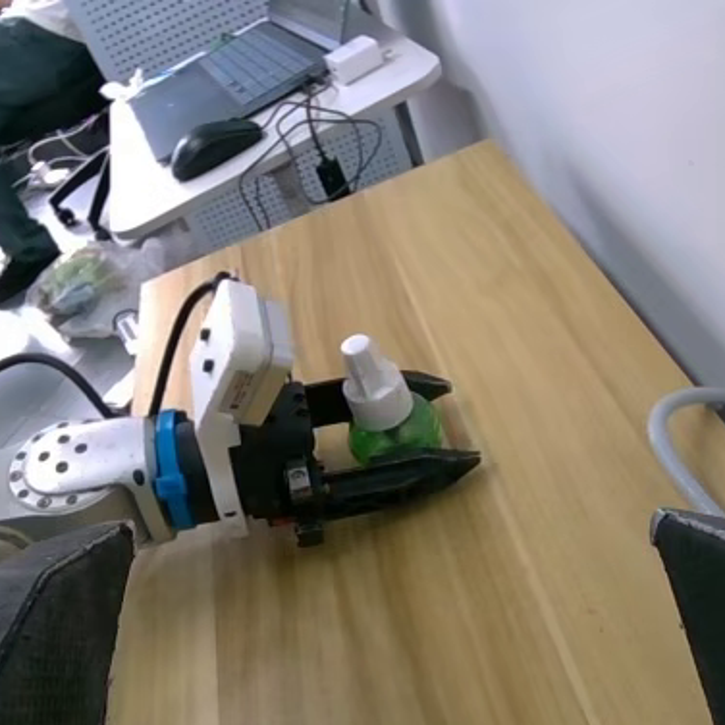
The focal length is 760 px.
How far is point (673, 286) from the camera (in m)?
0.440
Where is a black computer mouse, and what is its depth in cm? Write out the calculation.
Pixel: (214, 139)
Endpoints: (170, 165), (254, 123)
Apparent size = √((254 - 170)² + (165 - 123)²) = 94 px
Physical size ≈ 10.6 cm
Distance from the camera = focal length × physical size / apparent size = 760 × 10.6 / 94 = 85.7 cm
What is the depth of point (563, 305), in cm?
42.7
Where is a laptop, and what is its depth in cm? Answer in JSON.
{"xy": [247, 68], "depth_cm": 98.0}
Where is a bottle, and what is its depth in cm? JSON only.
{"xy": [380, 411], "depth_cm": 35.5}
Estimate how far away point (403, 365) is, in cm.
43.8
